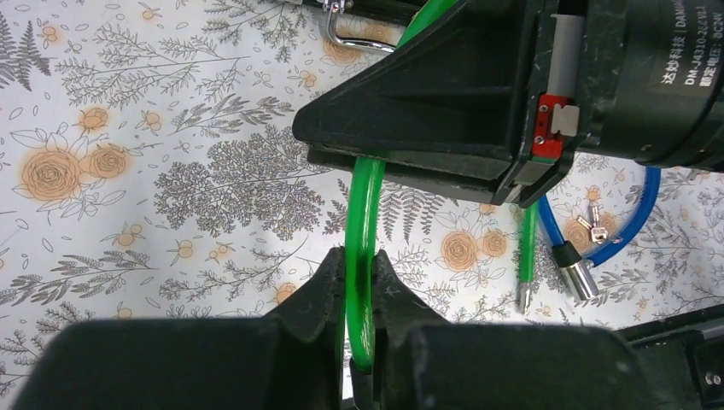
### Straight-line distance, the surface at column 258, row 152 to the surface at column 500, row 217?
About 25.3 cm.

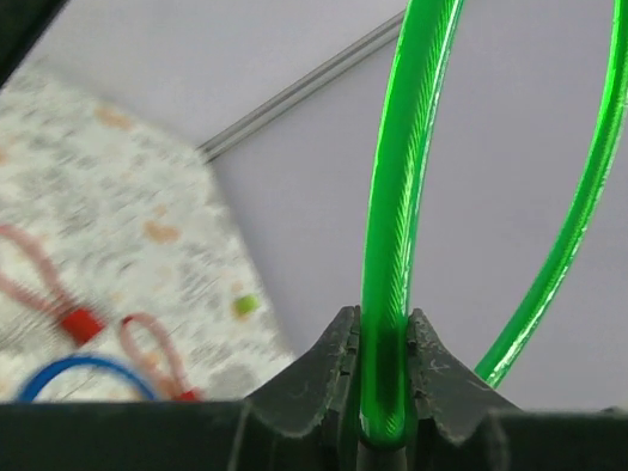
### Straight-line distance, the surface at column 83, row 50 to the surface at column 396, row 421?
About 78.0 cm.

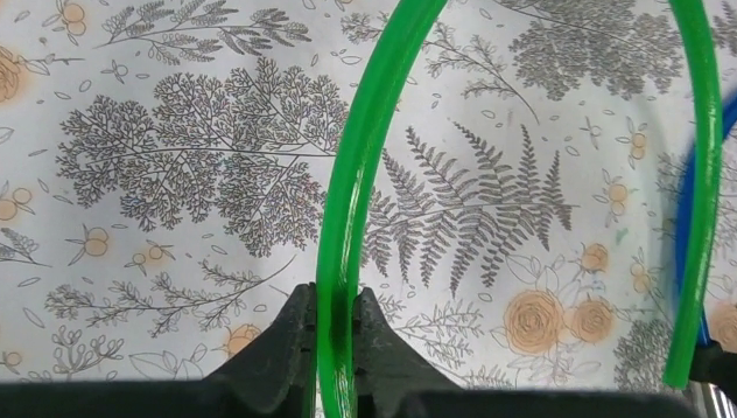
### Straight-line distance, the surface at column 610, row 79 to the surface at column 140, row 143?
About 28.4 cm.

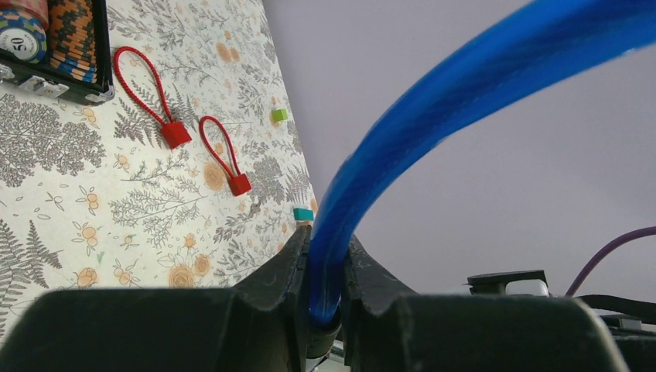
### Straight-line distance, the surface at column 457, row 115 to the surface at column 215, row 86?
About 59.3 cm.

